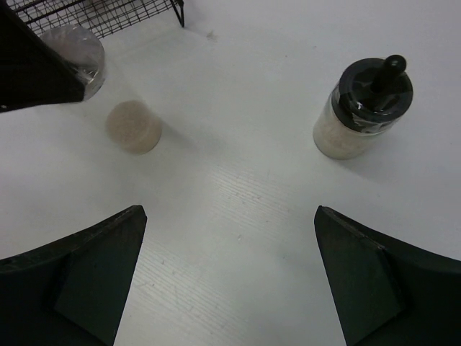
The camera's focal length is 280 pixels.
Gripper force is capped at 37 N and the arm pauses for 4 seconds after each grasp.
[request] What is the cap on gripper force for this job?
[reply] 37 N
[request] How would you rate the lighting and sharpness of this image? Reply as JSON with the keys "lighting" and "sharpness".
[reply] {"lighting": "dim", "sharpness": "slightly soft"}
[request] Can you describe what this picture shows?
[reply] Dark gripper parts reach in from the edges over a pale, lightly marked surface, with a black-topped jar on the right, a small round beige object and a clear container on the left, and part of a black wire rack or basket at the top left.
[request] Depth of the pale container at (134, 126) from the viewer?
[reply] 31.5 cm.
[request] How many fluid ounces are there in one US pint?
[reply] There are 16 US fluid ounces in one US pint.
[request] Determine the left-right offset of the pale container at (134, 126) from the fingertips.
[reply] 10.5 cm left.
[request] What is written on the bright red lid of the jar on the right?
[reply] The jar's lid is black, not red, and no writing can be seen on it.
